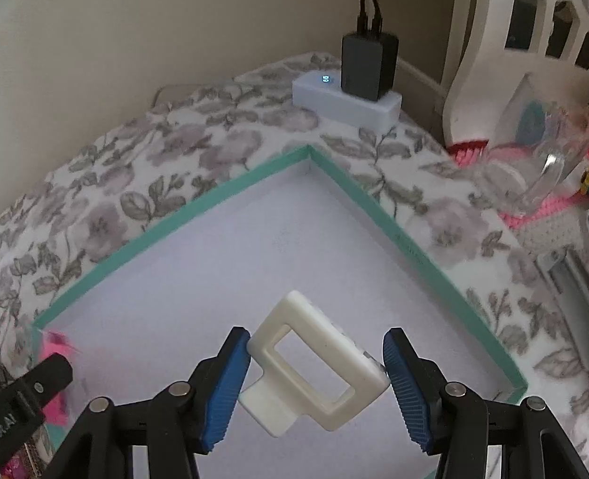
the camera and point 496,70 more than 3 inches apart? Reply YES or NO.

YES.

Given 20 inches, is point 227,235 nearer the camera than that? Reply YES or NO.

YES.

Tell me the distance from the viewpoint to point 466,256. (in inches) Roughly is fine. Number only.

7

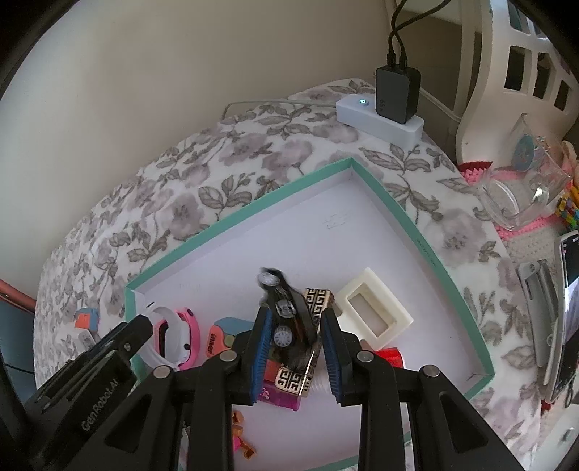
the camera and point 255,430 more than 11 inches apart? Reply YES or NO.

NO.

Given 8 inches, is point 406,354 nearer the camera than that? Reply YES or NO.

YES.

Tell me the distance from the viewpoint to point 311,75. (in inches) Roughly is fine. Number only.

13

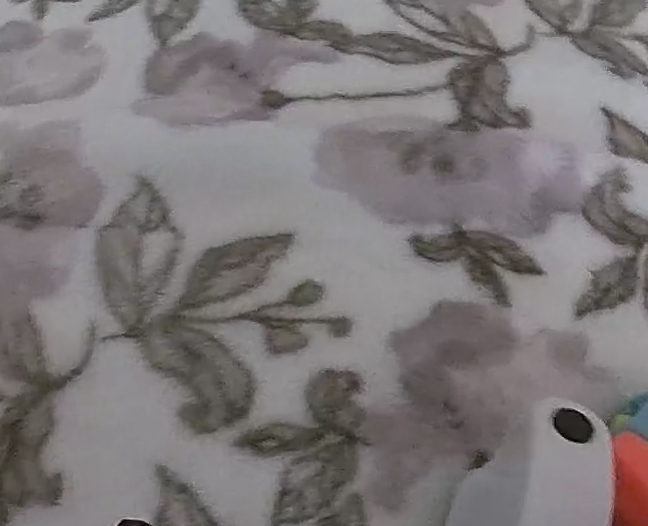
the camera and point 301,440 more than 5 inches apart? Reply YES or NO.

YES.

Given 3 inches, is point 75,262 nearer the camera than that? Reply YES or NO.

NO.

Tell me the distance from the viewpoint to point 566,326. (in inches) Roughly is fine. Number only.

6

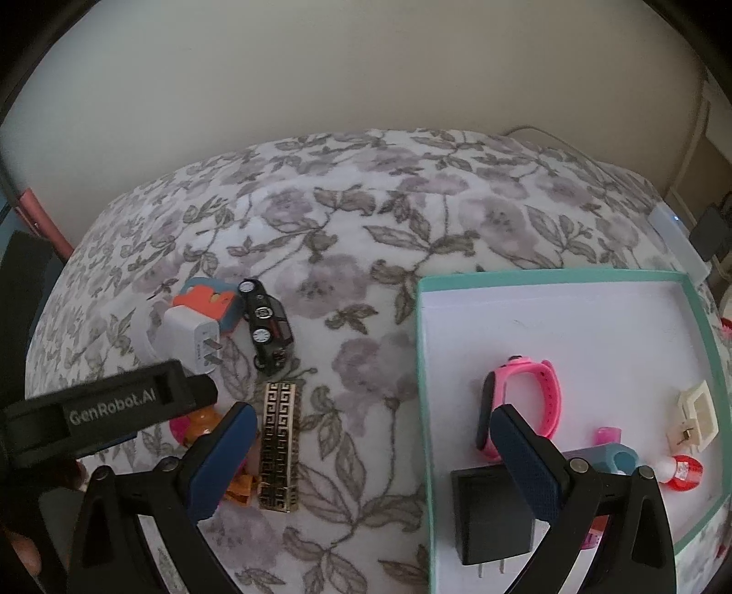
the camera and point 519,103 more than 6 inches apart? Reply YES or NO.

YES.

Given 4 inches, is point 316,235 nearer the camera than that? Reply YES or NO.

NO.

Tell me the distance from the viewpoint to point 378,382. (in inches) Roughly is fine. Number only.

7

